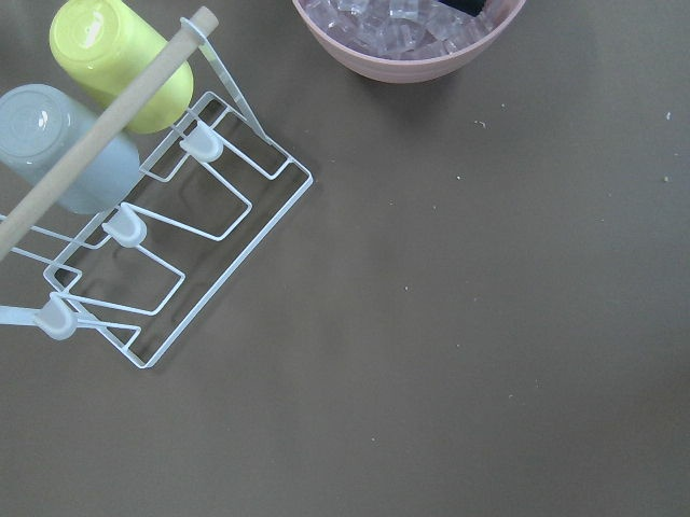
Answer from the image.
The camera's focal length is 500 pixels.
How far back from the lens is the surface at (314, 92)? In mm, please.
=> I'd estimate 487 mm.
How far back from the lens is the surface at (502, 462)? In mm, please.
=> I'd estimate 421 mm.
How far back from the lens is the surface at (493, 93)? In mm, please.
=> I'd estimate 473 mm.
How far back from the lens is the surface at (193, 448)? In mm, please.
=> I'd estimate 442 mm.
